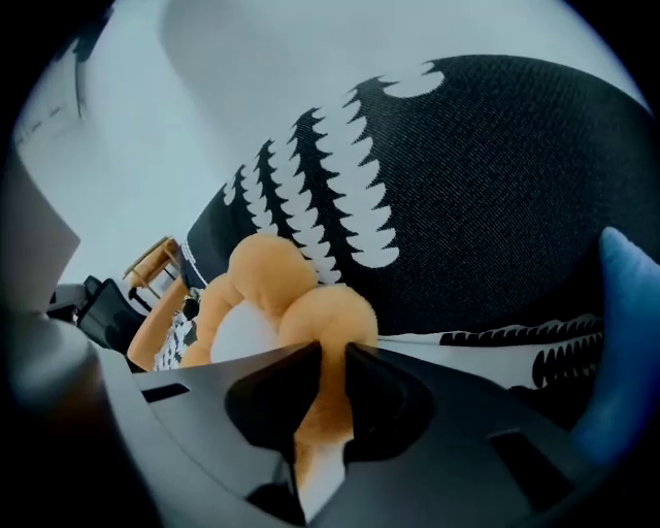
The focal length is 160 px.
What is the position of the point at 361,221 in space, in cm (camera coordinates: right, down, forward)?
(2.3, -4.0, 13.5)

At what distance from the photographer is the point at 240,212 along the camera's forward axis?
0.209 meters

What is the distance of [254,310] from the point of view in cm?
16.6

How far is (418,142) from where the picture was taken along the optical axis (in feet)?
0.279

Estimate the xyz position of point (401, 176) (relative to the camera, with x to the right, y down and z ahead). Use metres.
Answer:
(0.050, -0.067, 0.103)

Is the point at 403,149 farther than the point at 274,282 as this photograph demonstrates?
No

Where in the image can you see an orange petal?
(328, 320)

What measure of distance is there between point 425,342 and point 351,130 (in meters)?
0.244

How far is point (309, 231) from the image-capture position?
0.549 ft

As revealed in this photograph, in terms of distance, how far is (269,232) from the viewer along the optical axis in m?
0.198

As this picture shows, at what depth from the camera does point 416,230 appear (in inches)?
4.62

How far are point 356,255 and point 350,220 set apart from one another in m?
0.036

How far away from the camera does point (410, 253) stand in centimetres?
12.9

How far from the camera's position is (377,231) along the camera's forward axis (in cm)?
13.3

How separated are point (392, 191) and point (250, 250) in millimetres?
152

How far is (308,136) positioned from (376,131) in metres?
0.063

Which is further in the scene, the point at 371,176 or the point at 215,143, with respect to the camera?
the point at 215,143

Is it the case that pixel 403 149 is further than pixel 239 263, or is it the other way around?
pixel 239 263
